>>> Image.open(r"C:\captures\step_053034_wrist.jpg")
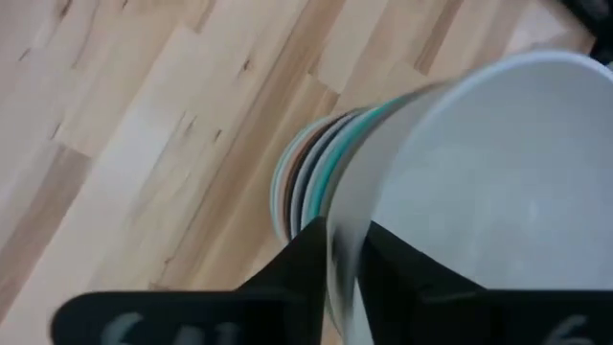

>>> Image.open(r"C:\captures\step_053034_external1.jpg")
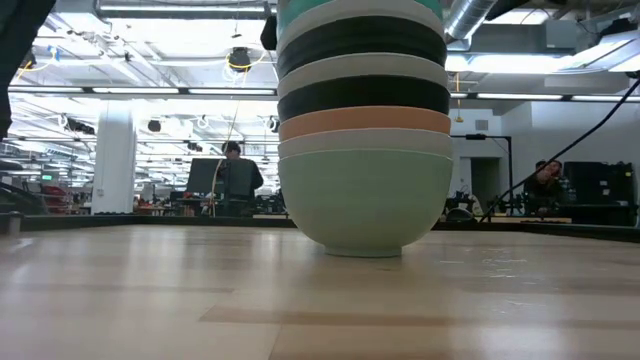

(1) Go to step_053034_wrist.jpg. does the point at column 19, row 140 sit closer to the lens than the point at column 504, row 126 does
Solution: No.
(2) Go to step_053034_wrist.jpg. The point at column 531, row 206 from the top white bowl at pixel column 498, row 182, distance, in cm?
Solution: Around 2.4 cm.
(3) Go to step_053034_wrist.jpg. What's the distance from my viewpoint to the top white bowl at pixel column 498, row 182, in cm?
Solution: Around 15.8 cm.
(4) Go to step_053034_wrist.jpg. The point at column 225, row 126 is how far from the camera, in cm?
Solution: Around 31.3 cm.
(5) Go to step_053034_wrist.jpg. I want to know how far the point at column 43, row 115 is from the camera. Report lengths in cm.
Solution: Around 26.5 cm.
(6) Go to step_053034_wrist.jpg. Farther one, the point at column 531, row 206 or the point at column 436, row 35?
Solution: The point at column 436, row 35.
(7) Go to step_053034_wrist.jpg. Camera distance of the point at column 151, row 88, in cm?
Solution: Around 29.1 cm.
